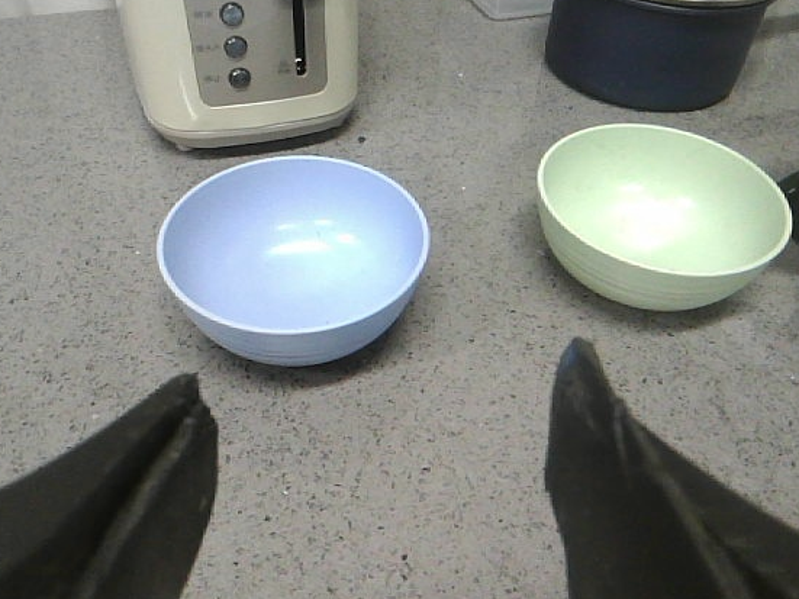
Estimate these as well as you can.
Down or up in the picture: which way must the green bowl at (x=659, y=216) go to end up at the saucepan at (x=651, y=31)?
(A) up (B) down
A
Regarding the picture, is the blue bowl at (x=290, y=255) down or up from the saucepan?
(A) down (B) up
A
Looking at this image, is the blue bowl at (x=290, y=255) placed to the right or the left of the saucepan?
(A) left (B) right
A
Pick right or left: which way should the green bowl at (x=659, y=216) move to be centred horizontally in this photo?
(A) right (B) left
B
